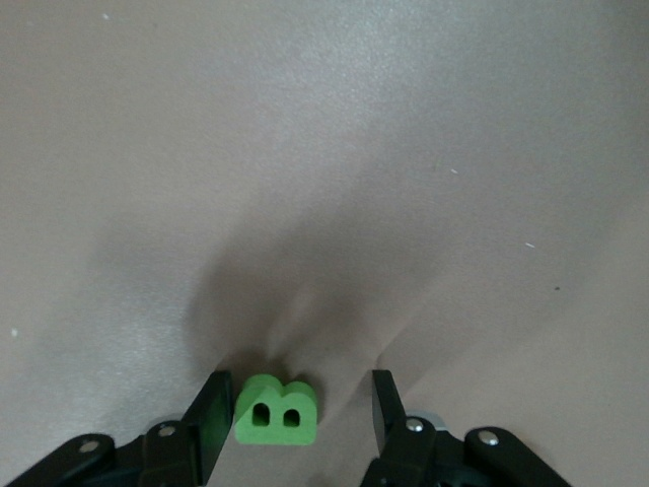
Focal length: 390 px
| camera-to-point at (138, 366) distance | 153 millimeters. |
| viewer distance to the point at (339, 255) | 150 millimeters. |
| the point at (121, 95) depth value | 139 millimeters. |
| distance the point at (367, 197) to the point at (188, 256) | 71 millimeters. |
| distance from camera to the point at (367, 197) | 147 millimeters. |
| the point at (297, 381) observed depth | 157 millimeters. |
